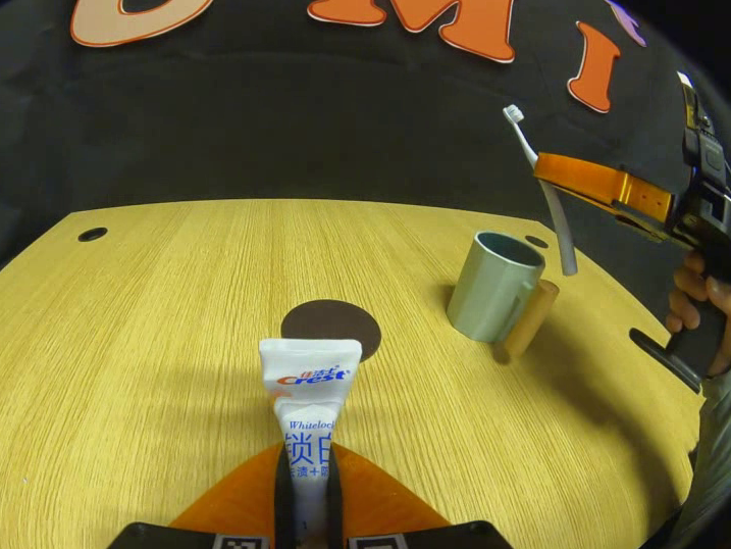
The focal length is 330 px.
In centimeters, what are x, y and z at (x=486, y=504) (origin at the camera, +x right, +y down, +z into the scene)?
(8.7, 15.8, 14.7)

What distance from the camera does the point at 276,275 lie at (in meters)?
0.346

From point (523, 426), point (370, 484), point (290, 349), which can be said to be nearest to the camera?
point (370, 484)

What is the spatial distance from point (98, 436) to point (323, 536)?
6.85 inches

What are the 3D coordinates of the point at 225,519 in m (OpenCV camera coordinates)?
(-0.038, 0.083, 0.064)

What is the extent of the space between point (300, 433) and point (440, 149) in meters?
0.693

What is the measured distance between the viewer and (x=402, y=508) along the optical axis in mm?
80

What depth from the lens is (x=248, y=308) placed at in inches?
11.23

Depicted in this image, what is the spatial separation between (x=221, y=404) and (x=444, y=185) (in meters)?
0.692

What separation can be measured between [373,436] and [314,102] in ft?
1.998

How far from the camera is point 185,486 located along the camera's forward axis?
125 mm

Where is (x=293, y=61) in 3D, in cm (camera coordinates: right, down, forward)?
(-10.5, -44.4, 46.4)

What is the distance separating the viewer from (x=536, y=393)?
0.243 m

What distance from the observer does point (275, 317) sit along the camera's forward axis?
28.0cm

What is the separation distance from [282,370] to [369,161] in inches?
23.87

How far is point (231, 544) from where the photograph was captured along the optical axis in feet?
0.163

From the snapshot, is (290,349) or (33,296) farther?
(33,296)

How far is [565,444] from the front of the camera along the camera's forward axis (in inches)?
7.64

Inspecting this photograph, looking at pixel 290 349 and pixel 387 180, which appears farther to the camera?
pixel 387 180

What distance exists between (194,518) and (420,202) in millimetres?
751

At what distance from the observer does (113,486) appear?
107 mm

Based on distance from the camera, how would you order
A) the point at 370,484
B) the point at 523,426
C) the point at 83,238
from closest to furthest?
1. the point at 370,484
2. the point at 523,426
3. the point at 83,238

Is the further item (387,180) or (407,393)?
(387,180)
